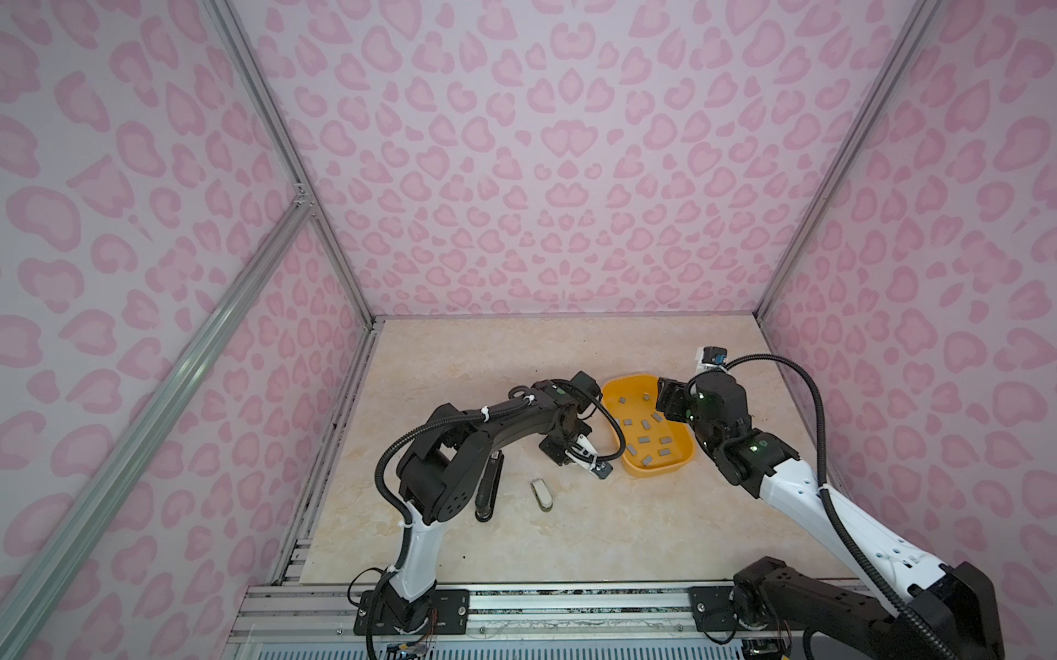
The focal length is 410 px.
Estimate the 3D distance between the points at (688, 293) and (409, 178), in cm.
81.6
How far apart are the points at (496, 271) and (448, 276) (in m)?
0.138
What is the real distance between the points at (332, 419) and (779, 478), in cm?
100.7
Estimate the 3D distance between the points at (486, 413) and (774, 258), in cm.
97.0
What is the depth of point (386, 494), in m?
0.503
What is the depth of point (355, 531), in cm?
84.9
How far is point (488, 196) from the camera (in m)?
0.984
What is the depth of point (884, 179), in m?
0.826
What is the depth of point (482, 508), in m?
0.839
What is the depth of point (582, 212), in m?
1.022
